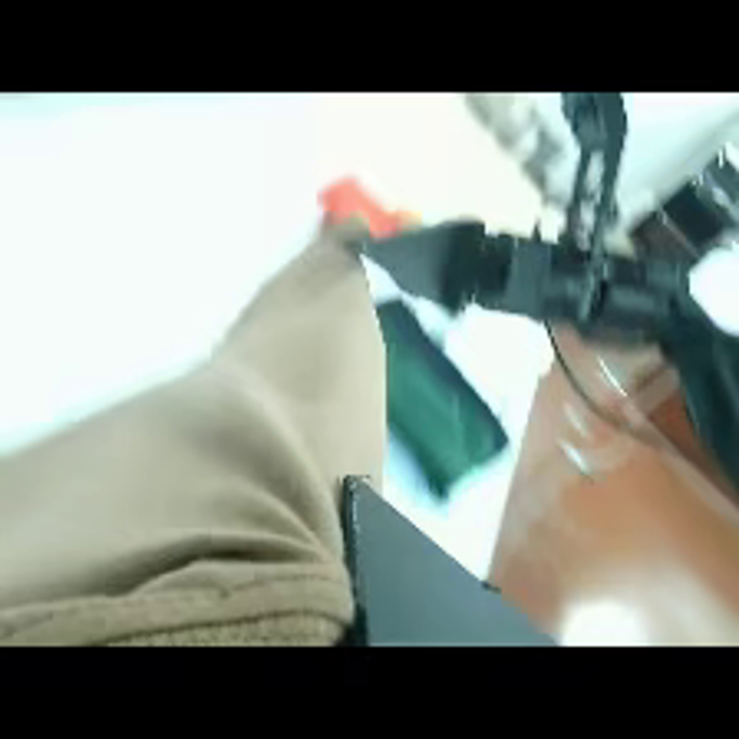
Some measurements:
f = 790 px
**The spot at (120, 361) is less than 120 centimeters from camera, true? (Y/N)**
Y

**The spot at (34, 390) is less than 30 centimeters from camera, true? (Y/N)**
N

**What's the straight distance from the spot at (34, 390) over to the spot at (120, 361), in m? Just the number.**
0.112

